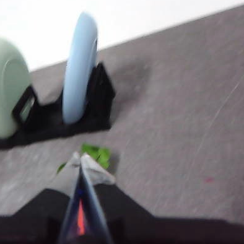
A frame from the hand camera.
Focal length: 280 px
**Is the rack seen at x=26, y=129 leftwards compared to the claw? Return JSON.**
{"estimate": true}

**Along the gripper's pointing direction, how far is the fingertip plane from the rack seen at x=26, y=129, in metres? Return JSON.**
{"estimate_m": 0.380}

